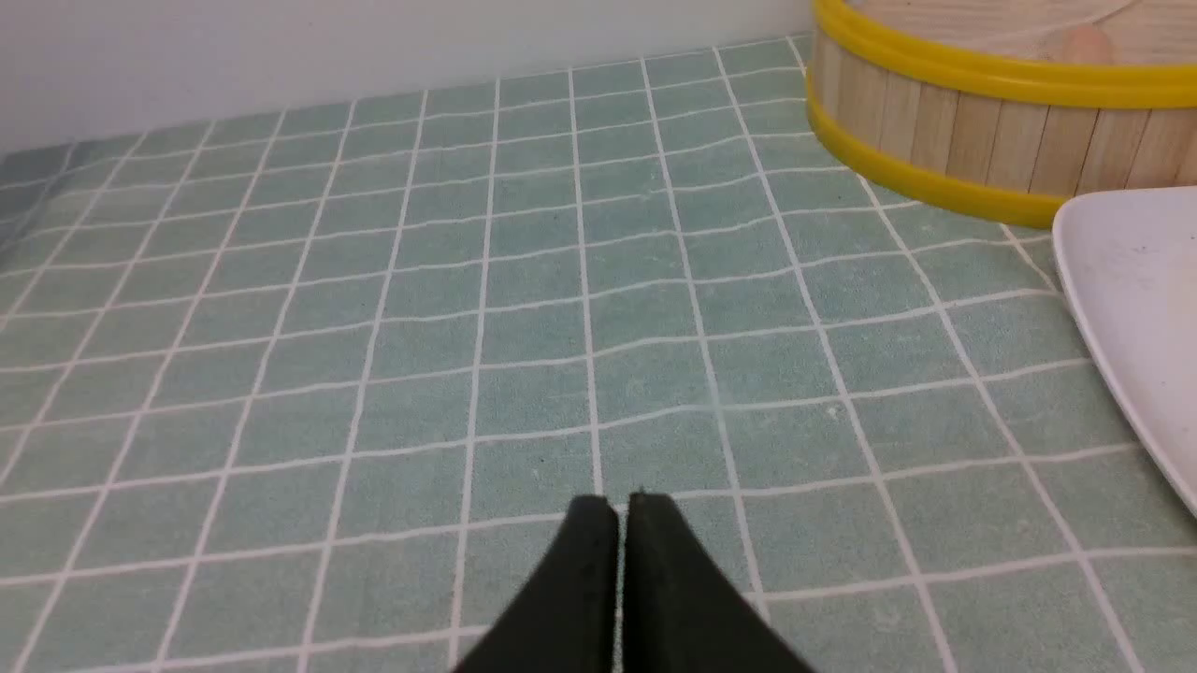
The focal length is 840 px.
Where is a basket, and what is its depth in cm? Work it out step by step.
Pixel: (991, 134)
Edge pixels: (982, 217), (1011, 58)
Size in the image = sqrt((1011 - 982)**2 + (217 - 58)**2) = 162 px
True size ~ 6.9 cm
Depth = focal length * true size / size in the image = 840 * 6.9 / 162 = 35.8 cm
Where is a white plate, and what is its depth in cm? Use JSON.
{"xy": [1124, 235], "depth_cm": 34.5}
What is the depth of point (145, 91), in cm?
55.8
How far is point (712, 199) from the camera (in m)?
0.427
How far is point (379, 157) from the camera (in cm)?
50.4
